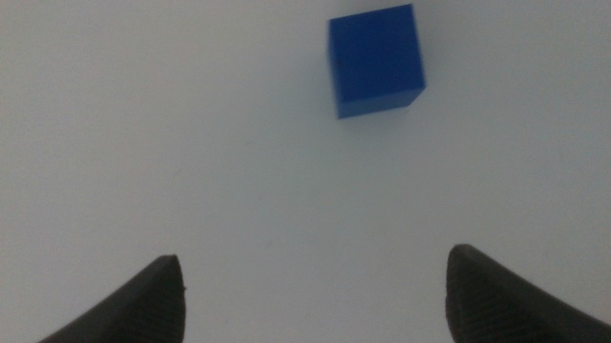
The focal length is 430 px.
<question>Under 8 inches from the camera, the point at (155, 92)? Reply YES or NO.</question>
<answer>NO</answer>
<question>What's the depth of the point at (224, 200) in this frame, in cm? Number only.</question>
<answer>29.9</answer>
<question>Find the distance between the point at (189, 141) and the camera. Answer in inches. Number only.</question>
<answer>11.9</answer>
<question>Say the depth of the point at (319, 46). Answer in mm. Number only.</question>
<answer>307</answer>
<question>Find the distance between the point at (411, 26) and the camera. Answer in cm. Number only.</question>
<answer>25.1</answer>
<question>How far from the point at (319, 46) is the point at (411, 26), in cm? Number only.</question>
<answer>7.7</answer>
